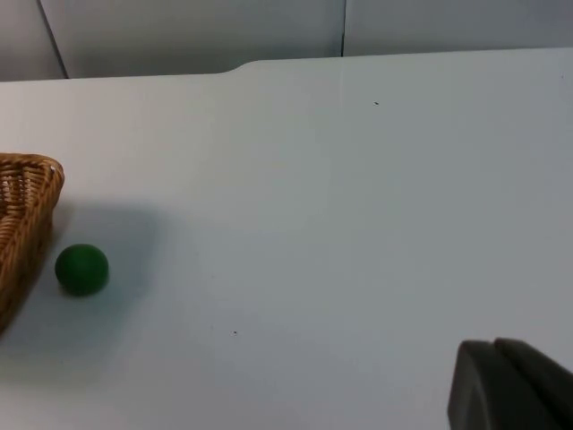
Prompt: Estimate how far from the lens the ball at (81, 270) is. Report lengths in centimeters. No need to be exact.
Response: 47 cm from the camera.

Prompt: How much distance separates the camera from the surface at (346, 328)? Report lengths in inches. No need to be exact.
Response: Close to 18 in.

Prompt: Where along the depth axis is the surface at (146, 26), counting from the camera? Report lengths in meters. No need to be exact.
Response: It's roughly 0.77 m from the lens.

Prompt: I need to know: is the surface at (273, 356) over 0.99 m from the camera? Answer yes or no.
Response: No.

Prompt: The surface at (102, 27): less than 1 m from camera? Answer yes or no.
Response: Yes.

